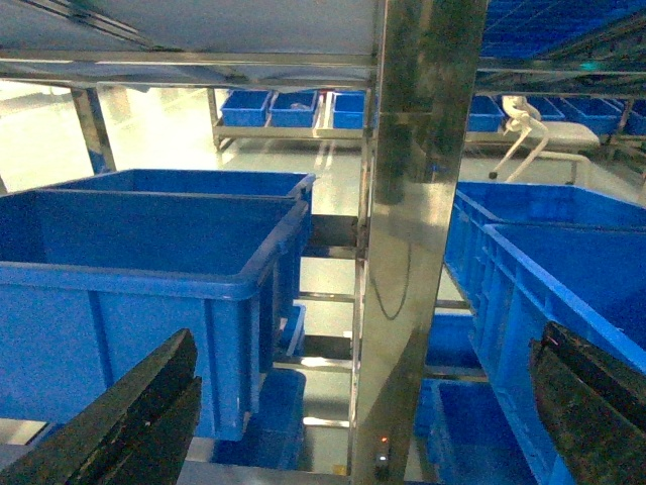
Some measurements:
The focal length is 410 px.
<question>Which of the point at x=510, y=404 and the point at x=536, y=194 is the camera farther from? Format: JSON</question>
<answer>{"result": "point at x=536, y=194"}</answer>
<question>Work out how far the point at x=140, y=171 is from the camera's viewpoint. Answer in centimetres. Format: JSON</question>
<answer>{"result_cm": 102.2}</answer>
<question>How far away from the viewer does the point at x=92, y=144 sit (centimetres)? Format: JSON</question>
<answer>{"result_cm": 96.3}</answer>
